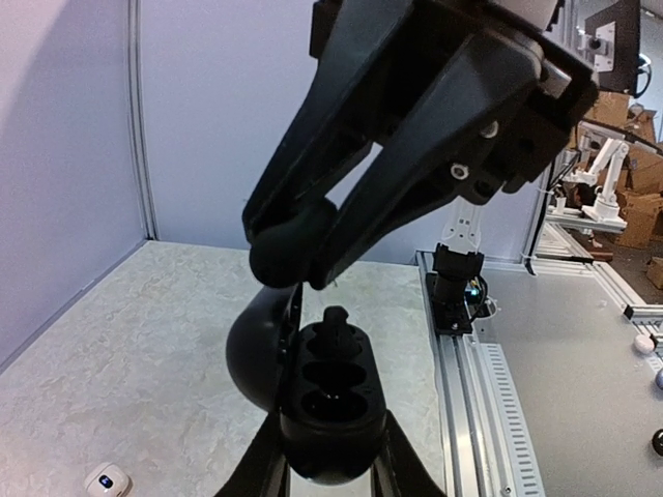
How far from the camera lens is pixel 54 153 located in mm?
545

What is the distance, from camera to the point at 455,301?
631mm

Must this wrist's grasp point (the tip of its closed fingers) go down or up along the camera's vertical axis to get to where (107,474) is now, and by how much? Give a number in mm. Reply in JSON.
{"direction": "down", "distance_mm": 211}

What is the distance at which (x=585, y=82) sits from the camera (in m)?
0.079

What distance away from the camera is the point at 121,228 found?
807mm

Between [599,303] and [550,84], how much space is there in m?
0.818

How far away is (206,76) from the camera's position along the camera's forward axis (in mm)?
739

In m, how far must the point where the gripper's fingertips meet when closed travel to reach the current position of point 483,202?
0.097

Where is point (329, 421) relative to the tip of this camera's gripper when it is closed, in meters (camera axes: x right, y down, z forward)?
(0.000, -0.016, -0.028)

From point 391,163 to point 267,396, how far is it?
0.055 meters

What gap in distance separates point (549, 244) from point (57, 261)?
1.273 metres

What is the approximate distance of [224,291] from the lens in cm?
68.0

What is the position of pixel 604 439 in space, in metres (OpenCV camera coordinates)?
(0.398, 0.283, 0.343)

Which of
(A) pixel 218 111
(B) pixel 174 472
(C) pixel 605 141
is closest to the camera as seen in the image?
(B) pixel 174 472

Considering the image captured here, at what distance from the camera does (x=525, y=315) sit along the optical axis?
0.624 m

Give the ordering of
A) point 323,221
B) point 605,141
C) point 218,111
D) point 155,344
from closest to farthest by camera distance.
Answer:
point 323,221
point 155,344
point 218,111
point 605,141

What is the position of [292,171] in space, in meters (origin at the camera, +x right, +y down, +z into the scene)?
(-0.008, -0.016, 0.075)

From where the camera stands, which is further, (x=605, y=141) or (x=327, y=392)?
(x=605, y=141)

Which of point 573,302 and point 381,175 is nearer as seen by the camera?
point 381,175

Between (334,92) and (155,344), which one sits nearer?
(334,92)

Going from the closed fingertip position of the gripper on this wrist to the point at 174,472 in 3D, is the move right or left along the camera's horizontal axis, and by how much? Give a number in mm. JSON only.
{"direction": "left", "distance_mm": 181}

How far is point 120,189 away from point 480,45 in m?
0.913

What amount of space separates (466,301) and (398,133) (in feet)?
2.115

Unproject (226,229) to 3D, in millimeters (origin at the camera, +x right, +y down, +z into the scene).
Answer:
(-269, -36, 905)

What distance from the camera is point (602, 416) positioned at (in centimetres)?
37.9

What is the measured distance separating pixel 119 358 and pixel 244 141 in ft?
1.802

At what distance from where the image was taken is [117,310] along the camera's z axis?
1.959ft
